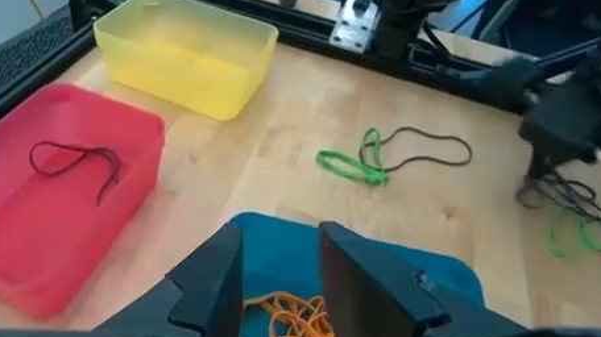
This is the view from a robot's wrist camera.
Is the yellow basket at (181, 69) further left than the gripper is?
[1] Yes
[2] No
1
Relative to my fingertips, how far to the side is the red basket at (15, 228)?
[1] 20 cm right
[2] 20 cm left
2
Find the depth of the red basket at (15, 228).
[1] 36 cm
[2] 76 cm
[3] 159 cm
1
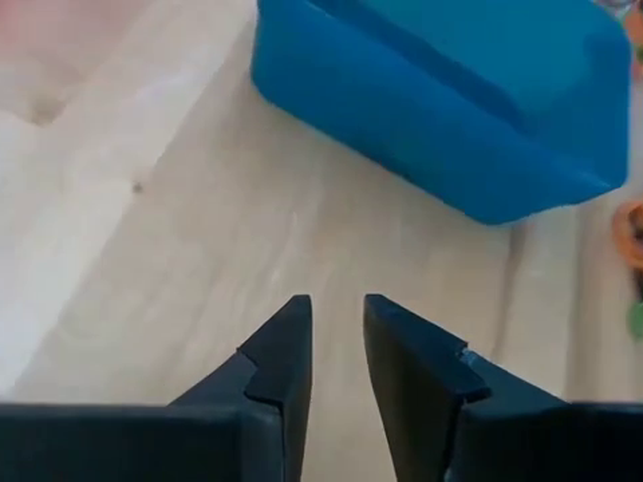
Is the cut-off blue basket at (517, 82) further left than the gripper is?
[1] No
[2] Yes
1
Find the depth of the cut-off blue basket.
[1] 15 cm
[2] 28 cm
2
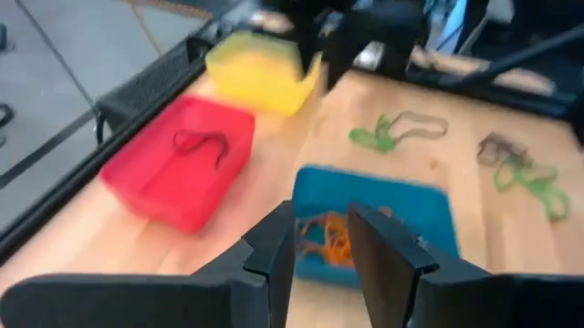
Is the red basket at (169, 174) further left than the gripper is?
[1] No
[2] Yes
2
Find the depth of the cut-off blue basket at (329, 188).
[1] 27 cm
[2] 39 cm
2
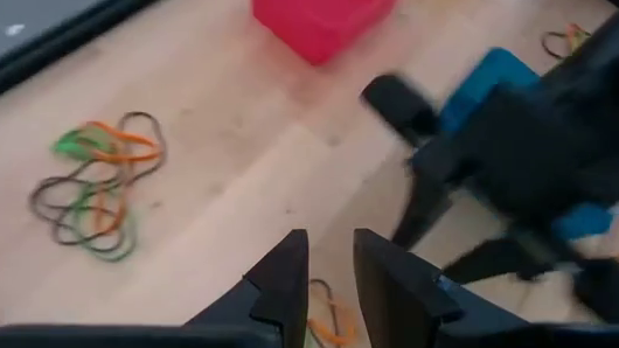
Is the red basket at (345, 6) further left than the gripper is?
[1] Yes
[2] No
2
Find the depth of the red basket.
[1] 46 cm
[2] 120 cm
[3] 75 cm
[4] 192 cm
1
